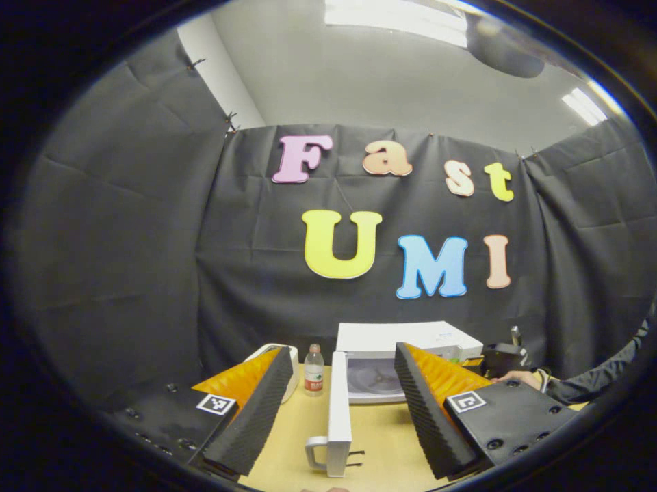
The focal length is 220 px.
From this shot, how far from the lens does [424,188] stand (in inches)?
39.37

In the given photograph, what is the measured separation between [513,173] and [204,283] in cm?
196.9

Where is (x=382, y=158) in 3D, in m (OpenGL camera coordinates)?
(0.282, 0.529, -1.053)

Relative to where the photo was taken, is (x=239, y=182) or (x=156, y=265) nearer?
(x=156, y=265)

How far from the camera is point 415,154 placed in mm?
1048

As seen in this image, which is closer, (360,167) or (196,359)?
(196,359)

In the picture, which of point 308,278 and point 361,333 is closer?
point 361,333

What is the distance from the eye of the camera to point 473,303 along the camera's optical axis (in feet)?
2.844

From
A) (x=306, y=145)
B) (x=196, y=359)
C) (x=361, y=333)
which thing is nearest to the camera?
(x=361, y=333)

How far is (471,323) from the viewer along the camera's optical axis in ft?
2.771

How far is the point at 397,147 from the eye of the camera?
107.0 centimetres

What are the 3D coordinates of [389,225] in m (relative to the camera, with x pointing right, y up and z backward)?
(0.280, 0.106, -0.970)

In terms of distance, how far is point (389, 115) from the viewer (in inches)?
84.25

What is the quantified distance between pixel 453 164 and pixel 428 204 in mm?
397

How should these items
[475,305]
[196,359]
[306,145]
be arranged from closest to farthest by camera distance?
[196,359], [475,305], [306,145]

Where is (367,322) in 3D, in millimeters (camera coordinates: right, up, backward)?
(165, -375, -872)

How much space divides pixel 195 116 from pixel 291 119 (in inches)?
82.13

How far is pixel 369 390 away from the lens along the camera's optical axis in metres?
0.566

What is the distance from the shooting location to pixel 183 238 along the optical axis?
0.793m

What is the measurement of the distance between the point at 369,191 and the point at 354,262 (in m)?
0.394

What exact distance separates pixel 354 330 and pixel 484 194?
3.549 feet

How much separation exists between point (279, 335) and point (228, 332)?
241 millimetres

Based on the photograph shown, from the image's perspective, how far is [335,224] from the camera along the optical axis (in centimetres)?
96.2
